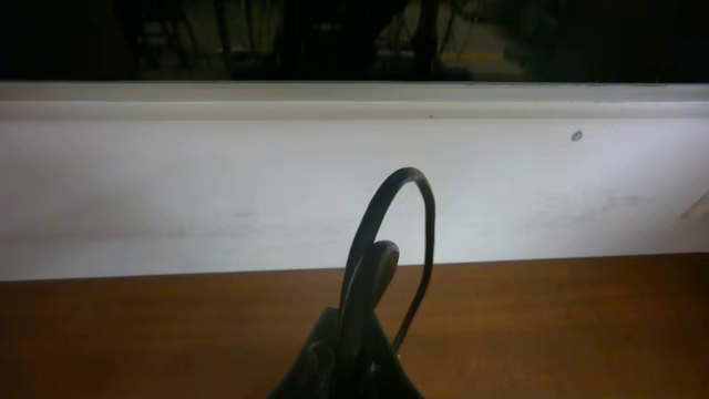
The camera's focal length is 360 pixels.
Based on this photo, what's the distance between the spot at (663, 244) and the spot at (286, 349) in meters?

0.848

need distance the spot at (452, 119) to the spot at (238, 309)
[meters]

0.510

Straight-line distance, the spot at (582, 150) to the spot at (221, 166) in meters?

0.570

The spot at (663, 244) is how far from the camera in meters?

0.801

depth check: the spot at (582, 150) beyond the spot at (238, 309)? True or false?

false

